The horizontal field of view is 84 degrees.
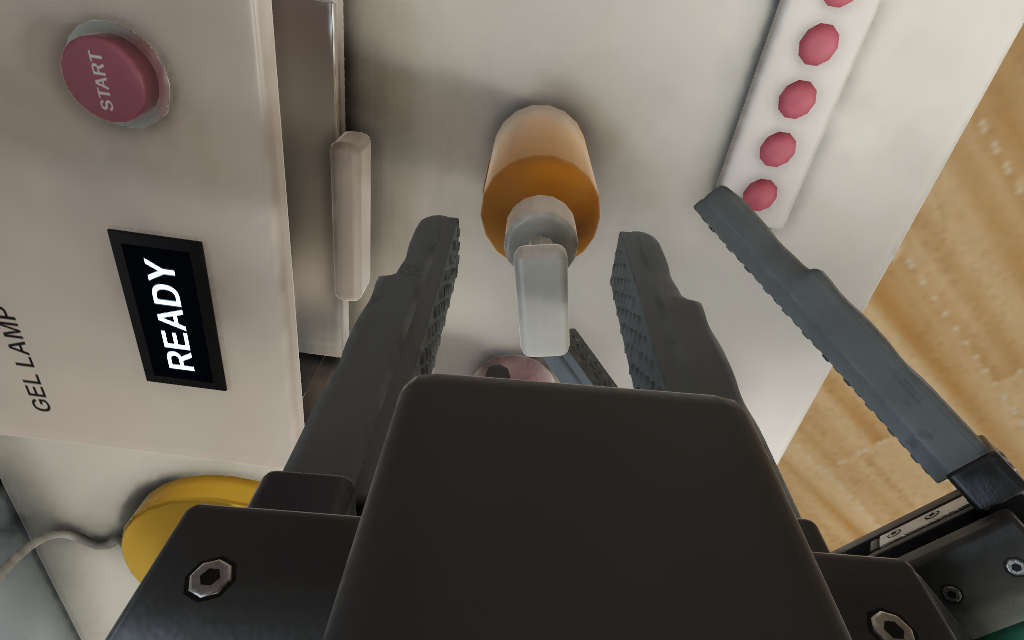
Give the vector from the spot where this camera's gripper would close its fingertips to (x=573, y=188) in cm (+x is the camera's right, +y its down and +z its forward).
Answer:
(1.2, -2.1, 1.1)

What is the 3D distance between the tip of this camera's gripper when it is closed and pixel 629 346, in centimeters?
4.5

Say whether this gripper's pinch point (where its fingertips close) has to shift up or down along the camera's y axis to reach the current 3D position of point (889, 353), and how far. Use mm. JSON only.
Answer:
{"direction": "down", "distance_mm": 29}

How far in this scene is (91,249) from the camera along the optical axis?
189mm

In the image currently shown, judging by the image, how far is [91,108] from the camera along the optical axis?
0.156 m

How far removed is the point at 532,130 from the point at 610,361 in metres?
0.147

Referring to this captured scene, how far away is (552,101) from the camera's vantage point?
9.45 inches

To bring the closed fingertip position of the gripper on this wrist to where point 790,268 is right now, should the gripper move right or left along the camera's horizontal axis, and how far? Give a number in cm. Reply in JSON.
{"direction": "right", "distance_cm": 7.3}

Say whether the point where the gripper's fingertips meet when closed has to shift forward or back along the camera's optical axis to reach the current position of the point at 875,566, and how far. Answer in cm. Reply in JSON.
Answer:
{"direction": "back", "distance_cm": 10.5}

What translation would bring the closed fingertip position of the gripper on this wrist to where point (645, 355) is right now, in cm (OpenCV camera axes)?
(2.1, 2.8, -4.6)

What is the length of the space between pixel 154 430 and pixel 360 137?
145mm

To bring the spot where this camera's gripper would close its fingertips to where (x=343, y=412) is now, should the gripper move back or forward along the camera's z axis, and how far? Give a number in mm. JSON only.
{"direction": "back", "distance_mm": 76}

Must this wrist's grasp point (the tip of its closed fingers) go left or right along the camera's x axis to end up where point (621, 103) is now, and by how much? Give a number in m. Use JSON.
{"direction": "right", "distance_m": 0.039}

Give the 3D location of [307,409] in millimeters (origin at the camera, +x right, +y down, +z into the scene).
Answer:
(-93, 41, 261)

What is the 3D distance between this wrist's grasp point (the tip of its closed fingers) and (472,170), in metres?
0.104

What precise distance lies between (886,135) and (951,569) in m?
0.181

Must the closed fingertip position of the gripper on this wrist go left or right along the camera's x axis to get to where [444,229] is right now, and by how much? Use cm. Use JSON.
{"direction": "left", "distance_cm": 2.5}

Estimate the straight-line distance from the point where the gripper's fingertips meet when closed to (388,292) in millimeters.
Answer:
57

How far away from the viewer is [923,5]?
0.217 m

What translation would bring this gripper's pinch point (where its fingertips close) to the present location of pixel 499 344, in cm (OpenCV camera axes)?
(-1.4, 3.3, 14.1)
